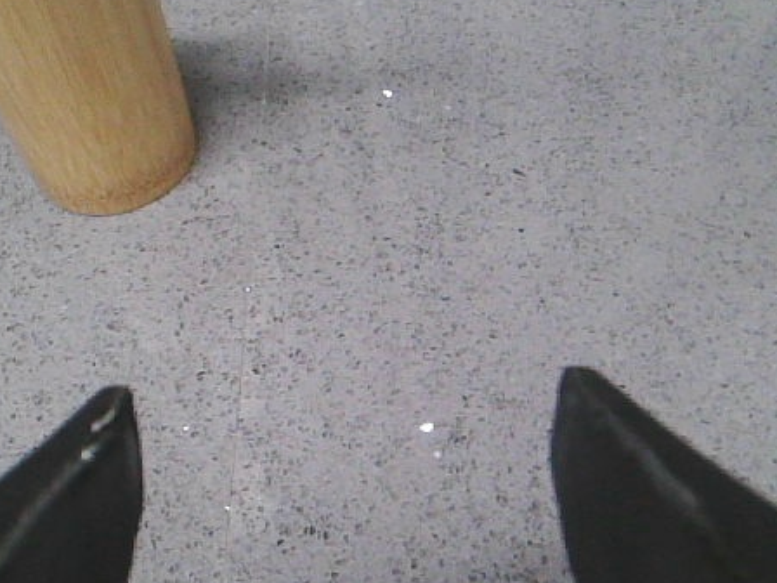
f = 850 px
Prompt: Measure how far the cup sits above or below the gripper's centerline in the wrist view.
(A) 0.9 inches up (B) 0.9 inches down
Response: A

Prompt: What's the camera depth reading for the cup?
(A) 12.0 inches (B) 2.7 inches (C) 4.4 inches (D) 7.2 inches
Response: A

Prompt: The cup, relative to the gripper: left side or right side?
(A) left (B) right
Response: A

